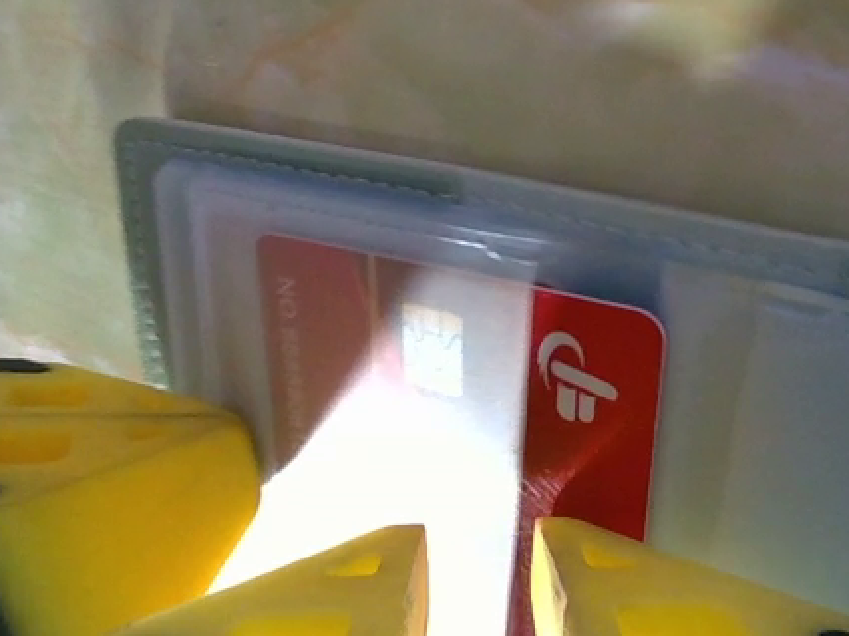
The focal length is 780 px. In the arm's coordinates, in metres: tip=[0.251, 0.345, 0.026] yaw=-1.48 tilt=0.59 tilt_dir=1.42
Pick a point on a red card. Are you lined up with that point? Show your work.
Red card: at (593, 384)
Where the gripper would land: (512, 527)
Error right in the picture ≈ 0.011 m
Error up in the picture ≈ 0.023 m
Picture right, in the arm's axes = (cos(yaw), sin(yaw)) = (cos(-1.48), sin(-1.48)) = (0.091, -0.996)
Picture up, in the arm's axes = (-sin(yaw), cos(yaw)) = (0.996, 0.091)
Move = error right × picture right + error up × picture up = 0.011 × (0.091, -0.996) + 0.023 × (0.996, 0.091) = (0.024, -0.009) m
New position = tip + move = (0.251, 0.345) + (0.024, -0.009) = (0.275, 0.336) m
Length of the move = √(0.024² + (-0.009)²) = 0.026 m
Lined up (within 0.02 m)? 0.026 ≥ 0.02, so no
